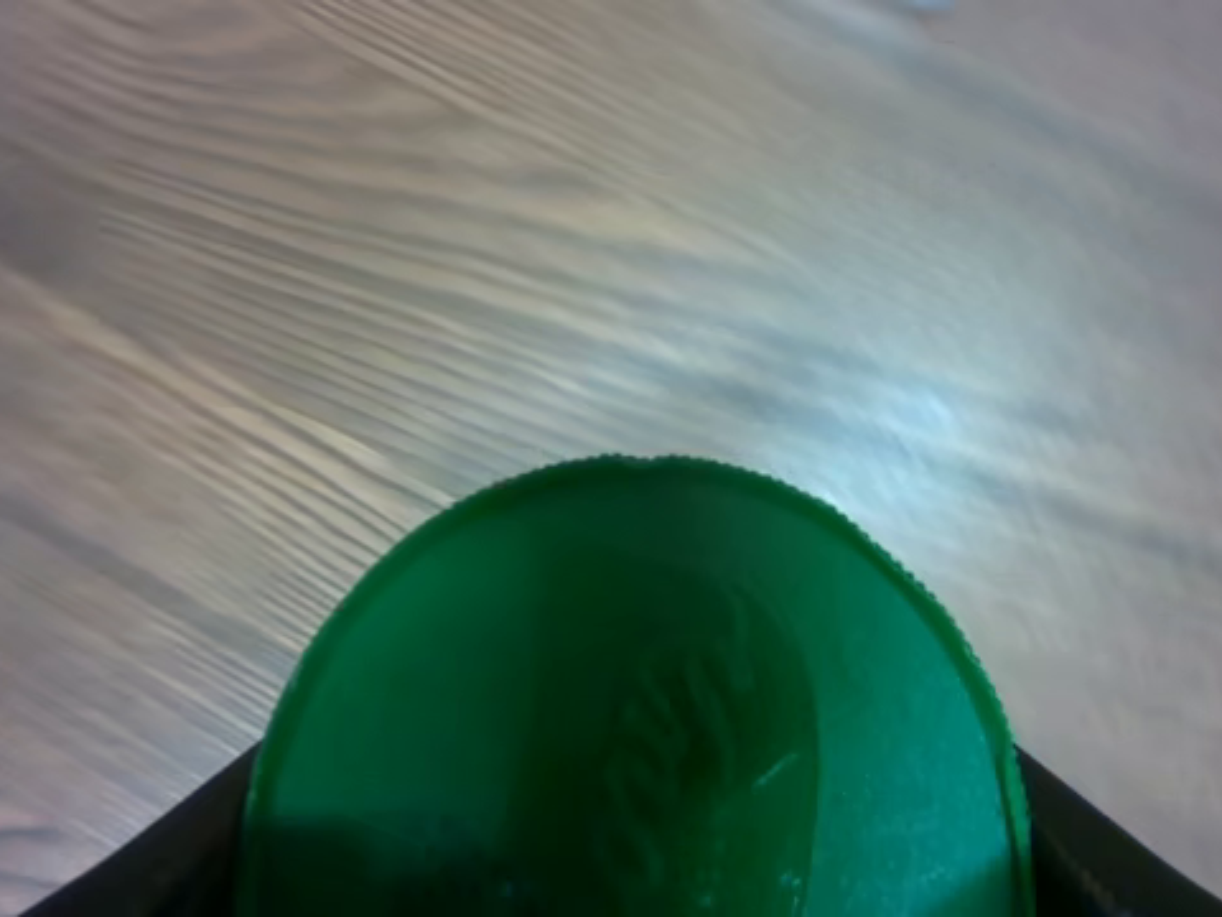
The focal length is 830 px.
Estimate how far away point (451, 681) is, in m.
0.068
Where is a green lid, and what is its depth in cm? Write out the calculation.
Position in the image: (637, 711)
Opposite edges: (288, 686), (989, 686)
Size in pixels = 989 − 288 = 701 px
True size ≈ 5.9 cm
Distance from the camera = focal length × true size / size in pixels = 830 × 5.9 / 701 = 7.0 cm
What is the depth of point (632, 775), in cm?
6.6
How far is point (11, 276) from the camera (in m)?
0.292
